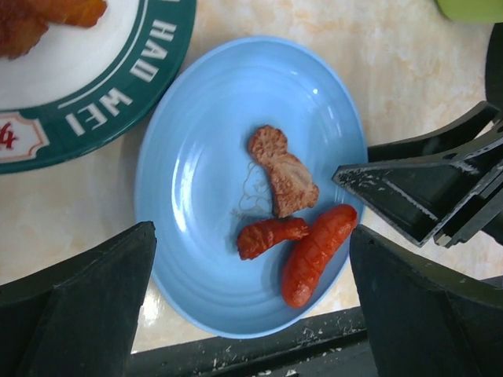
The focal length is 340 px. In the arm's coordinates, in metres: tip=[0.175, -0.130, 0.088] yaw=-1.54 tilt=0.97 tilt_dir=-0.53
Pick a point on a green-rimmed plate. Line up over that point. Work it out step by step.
Green-rimmed plate: at (11, 115)
Going straight down, the gripper lands at: (177, 211)
Error right in the image ~ -0.081 m
Error up in the image ~ 0.052 m
Image right, in the arm's axes = (cos(yaw), sin(yaw)) = (cos(-1.54), sin(-1.54)) = (0.031, -1.000)
Image up, in the arm's axes = (-sin(yaw), cos(yaw)) = (1.000, 0.031)
Move = error right * image right + error up * image up = -0.081 * (0.031, -1.000) + 0.052 * (1.000, 0.031) = (0.049, 0.083) m
Goal = tip + move = (0.175, -0.130) + (0.049, 0.083) = (0.224, -0.047) m
Distance to move = sqrt(0.049**2 + 0.083**2) = 0.096 m
Lined up to begin with (within 0.02 m)? 0.096 >= 0.02, so no
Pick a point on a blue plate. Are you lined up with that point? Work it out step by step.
Blue plate: at (261, 82)
Going straight down, the gripper lands at: (177, 211)
Error right in the image ~ 0.060 m
Error up in the image ~ 0.083 m
Image right, in the arm's axes = (cos(yaw), sin(yaw)) = (cos(-1.54), sin(-1.54)) = (0.031, -1.000)
Image up, in the arm's axes = (-sin(yaw), cos(yaw)) = (1.000, 0.031)
Move = error right * image right + error up * image up = 0.060 * (0.031, -1.000) + 0.083 * (1.000, 0.031) = (0.085, -0.057) m
Goal = tip + move = (0.175, -0.130) + (0.085, -0.057) = (0.260, -0.187) m
Distance to move = sqrt(0.085**2 + (-0.057)**2) = 0.102 m
Lined up (within 0.02 m)? 0.102 >= 0.02, so no
